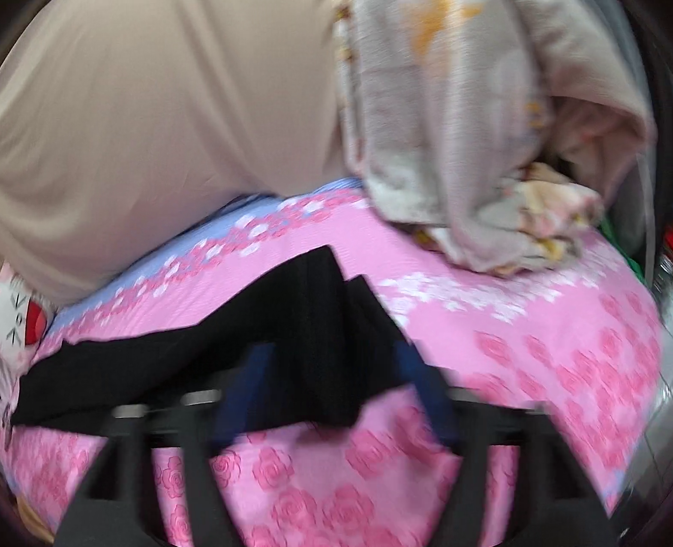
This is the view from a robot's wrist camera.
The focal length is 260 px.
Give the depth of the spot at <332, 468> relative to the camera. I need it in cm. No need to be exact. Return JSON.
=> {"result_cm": 17}
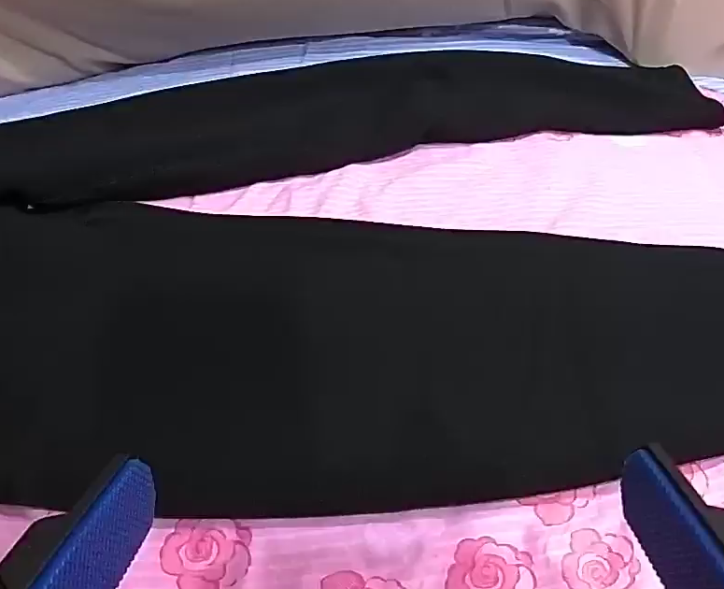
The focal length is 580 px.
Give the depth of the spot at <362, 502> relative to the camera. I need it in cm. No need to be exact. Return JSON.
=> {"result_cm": 21}
